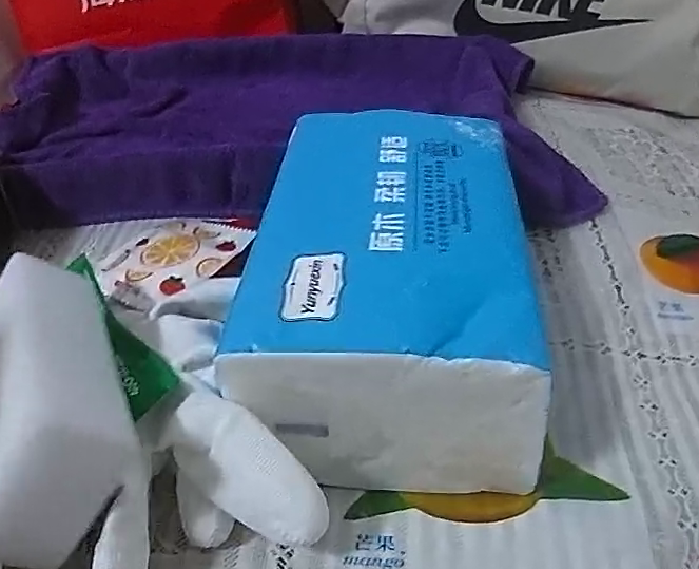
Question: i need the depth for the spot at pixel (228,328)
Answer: I'd say 16.9 cm.

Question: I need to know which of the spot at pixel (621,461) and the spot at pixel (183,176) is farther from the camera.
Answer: The spot at pixel (183,176) is deeper.

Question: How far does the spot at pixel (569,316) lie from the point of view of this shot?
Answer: Roughly 25.1 cm.

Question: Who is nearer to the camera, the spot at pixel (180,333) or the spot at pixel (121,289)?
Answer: The spot at pixel (180,333), by the look of it.

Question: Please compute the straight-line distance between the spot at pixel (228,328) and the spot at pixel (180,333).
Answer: Approximately 2.6 cm.

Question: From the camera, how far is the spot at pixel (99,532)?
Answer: The depth is 16.2 cm.

